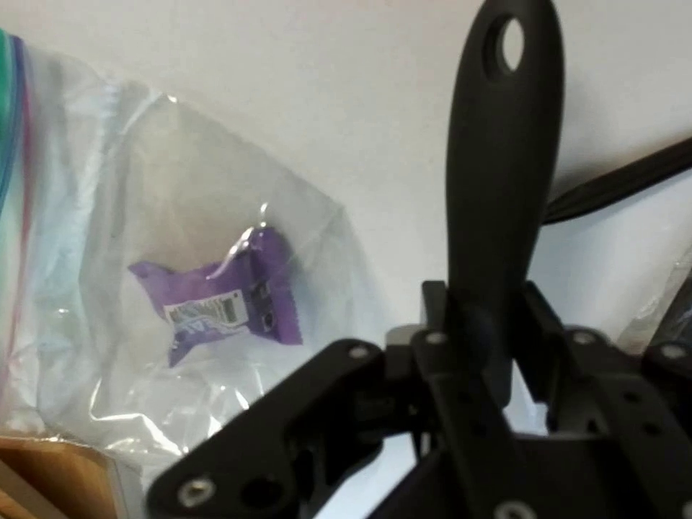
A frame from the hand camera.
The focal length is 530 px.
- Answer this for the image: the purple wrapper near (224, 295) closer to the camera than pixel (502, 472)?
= No
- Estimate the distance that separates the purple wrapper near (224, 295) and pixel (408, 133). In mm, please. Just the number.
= 87
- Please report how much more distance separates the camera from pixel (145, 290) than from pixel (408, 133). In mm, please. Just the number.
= 43
